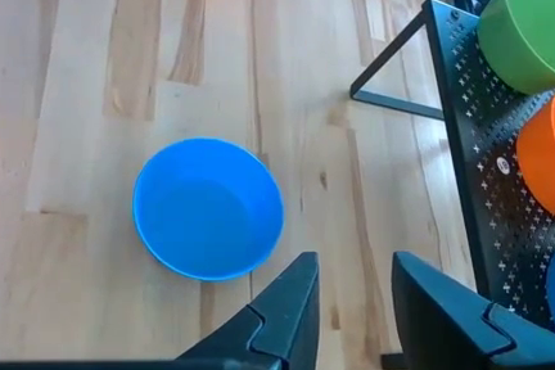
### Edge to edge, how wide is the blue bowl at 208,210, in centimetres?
Roughly 11.9cm

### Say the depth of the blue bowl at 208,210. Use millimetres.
Roughly 377mm

